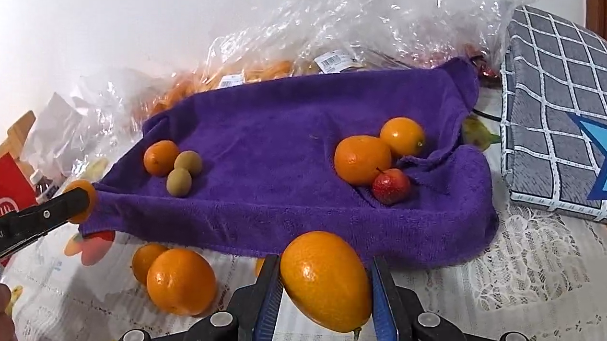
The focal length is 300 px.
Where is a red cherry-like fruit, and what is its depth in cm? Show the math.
Position in the image: (392, 183)
Edges: (378, 200), (404, 174)
Size in the image = √((404 - 378)² + (200 - 174)²) = 37 px
Actual size ≈ 2.4 cm
Depth = focal length × actual size / size in the image = 300 × 2.4 / 37 = 19.5 cm
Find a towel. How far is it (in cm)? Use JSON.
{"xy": [267, 185], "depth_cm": 23.5}
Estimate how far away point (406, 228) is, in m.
0.140
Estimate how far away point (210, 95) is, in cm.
36.1
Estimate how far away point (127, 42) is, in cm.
47.4
